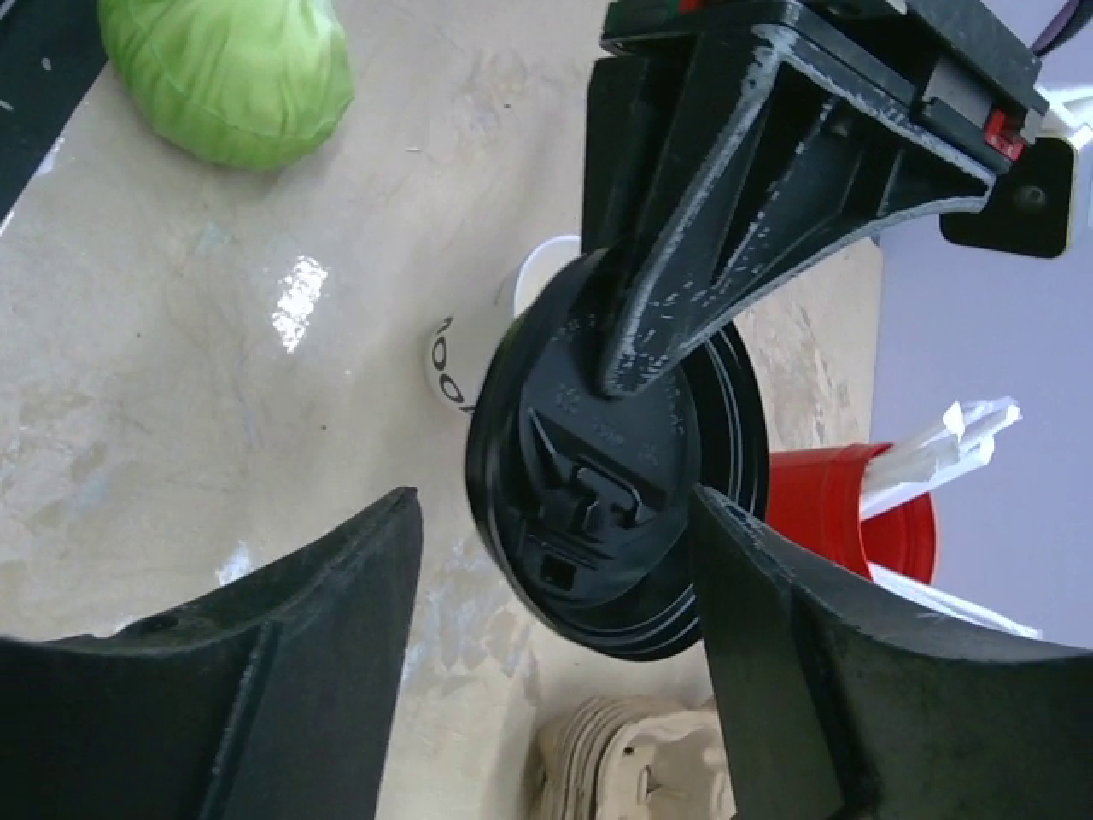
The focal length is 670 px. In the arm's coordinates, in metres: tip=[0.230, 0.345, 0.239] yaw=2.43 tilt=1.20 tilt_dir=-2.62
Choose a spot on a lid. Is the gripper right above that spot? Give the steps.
Lid: at (583, 477)
Spot straight below the gripper: (537, 502)
Gap right in the image ≈ 0.013 m
Gap up in the image ≈ 0.007 m
Image right, in the arm's axes = (cos(yaw), sin(yaw)) = (cos(2.43), sin(2.43)) = (-0.757, 0.653)
Image up, in the arm's axes = (-sin(yaw), cos(yaw)) = (-0.653, -0.757)
Move = gap right × image right + gap up × image up = 0.013 × (-0.757, 0.653) + 0.007 × (-0.653, -0.757) = (-0.014, 0.003) m
Goal = tip + move = (0.230, 0.345) + (-0.014, 0.003) = (0.216, 0.348) m
Length of the move = √((-0.014)² + 0.003²) = 0.014 m
Lined up (within 0.02 m)? 0.014 < 0.02, so yes
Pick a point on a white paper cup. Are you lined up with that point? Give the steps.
White paper cup: at (465, 342)
Spot straight below the gripper: (537, 502)
Gap right in the image ≈ 0.082 m (as if seen from straight overhead; perspective puts the point's pixel left of the landing spot)
Gap up in the image ≈ 0.095 m
Image right, in the arm's axes = (cos(yaw), sin(yaw)) = (cos(2.43), sin(2.43)) = (-0.757, 0.653)
Image up, in the arm's axes = (-sin(yaw), cos(yaw)) = (-0.653, -0.757)
Move = gap right × image right + gap up × image up = 0.082 × (-0.757, 0.653) + 0.095 × (-0.653, -0.757) = (-0.124, -0.018) m
Goal = tip + move = (0.230, 0.345) + (-0.124, -0.018) = (0.106, 0.327) m
Length of the move = √((-0.124)² + (-0.018)²) = 0.125 m
Lined up (within 0.02 m)? 0.125 ≥ 0.02, so no
